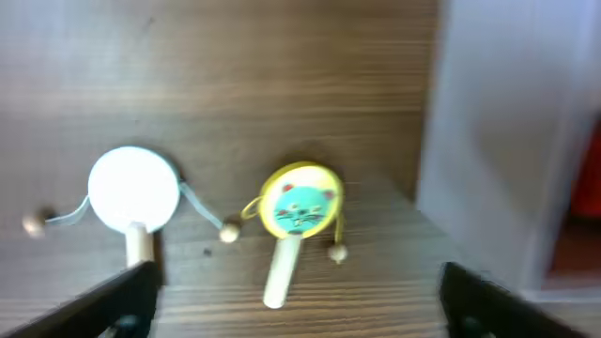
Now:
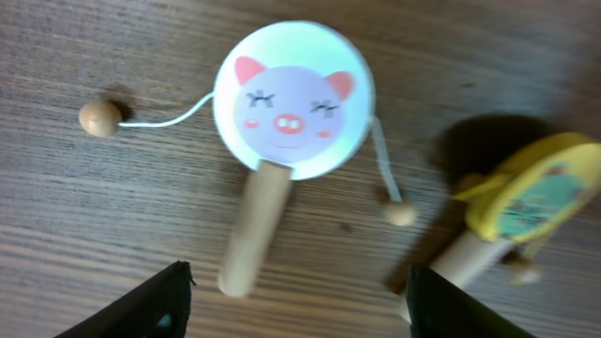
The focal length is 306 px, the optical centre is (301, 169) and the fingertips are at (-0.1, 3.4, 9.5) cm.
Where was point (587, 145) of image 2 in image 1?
[297, 168]
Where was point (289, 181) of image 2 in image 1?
[146, 234]
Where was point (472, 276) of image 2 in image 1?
[288, 264]
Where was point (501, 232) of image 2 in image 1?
[288, 230]
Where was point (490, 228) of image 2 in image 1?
[276, 230]
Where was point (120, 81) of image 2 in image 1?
[44, 198]
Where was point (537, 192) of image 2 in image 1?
[290, 201]
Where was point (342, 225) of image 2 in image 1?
[203, 251]
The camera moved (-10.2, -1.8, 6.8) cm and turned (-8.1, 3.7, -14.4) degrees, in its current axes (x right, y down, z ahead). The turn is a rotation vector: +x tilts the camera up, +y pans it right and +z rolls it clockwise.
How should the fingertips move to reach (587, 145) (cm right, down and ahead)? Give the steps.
In image 1: (297, 168)
Lens distortion: small
With the camera's turn undone = (297, 168) rotated by (8.1, -3.7, 14.4) degrees = (283, 121)
Parallax in x = 283 - 587 = -304 px
Pixels from centre = 283 - 301 = -18 px
Depth = (focal length * move right - pixels from centre * move ahead) / parallax = (306 * (-10.2) - (-18) * 6.8) / (-304) = (-3121.2 - (-122.4)) / (-304) = -2998.8 / (-304) = 9.9 cm
Right of the camera: about 9.4 cm
Down from the camera: about -0.8 cm
Offset = (right, down, depth) - fingertips = (9.4, -0.8, 9.9) - (-0.1, 3.4, 9.5) = (9.5, -4.2, 0.4) cm
Would the fingertips close on that exact spot? no
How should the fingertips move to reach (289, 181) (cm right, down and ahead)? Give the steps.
In image 1: (146, 234)
Lens distortion: small
With the camera's turn undone = (146, 234) rotated by (8.1, -3.7, 14.4) degrees = (116, 148)
Parallax in x = 116 - 289 = -173 px
Pixels from centre = 116 - 301 = -185 px
Depth = (focal length * move right - pixels from centre * move ahead) / parallax = (306 * (-10.2) - (-185) * 6.8) / (-173) = (-3121.2 - (-1258)) / (-173) = -1863.2 / (-173) = 10.8 cm
Right of the camera = (x - centre x) * depth / focal length = (289 - 301) * 10.8 / 306 = -0.4 cm
Down from the camera = (y - centre y) * depth / focal length = (181 - 169) * 10.8 / 306 = 0.4 cm
Offset = (right, down, depth) - fingertips = (-0.4, 0.4, 10.8) - (-0.1, 3.4, 9.5) = (-0.3, -3.0, 1.3) cm
Would the fingertips close on that exact spot? no
